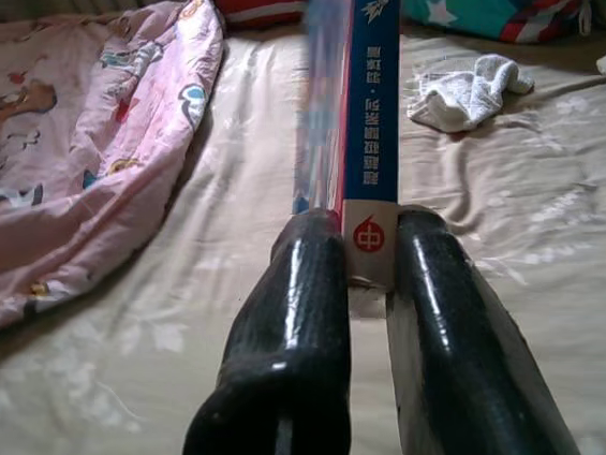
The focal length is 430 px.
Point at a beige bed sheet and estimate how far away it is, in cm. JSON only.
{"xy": [559, 236], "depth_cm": 44.8}
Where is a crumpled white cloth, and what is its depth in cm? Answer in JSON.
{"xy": [469, 90], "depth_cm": 65.4}
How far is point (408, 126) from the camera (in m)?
0.652
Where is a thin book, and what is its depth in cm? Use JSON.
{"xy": [370, 86], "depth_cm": 9.2}
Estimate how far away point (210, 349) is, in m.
0.414
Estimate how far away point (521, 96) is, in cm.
65.7
